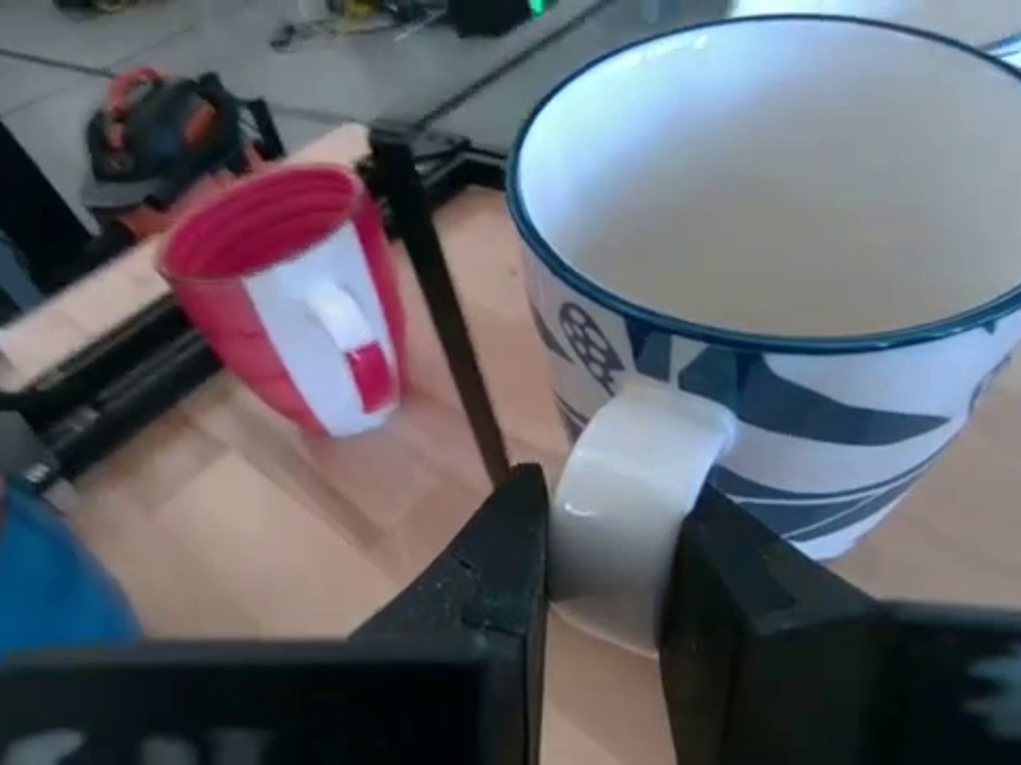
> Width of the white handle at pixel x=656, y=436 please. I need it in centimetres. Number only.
1.6
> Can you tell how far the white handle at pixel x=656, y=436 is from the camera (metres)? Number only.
0.095
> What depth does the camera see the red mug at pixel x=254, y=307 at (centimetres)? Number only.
25.5
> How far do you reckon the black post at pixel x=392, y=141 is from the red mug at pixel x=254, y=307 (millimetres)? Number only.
149
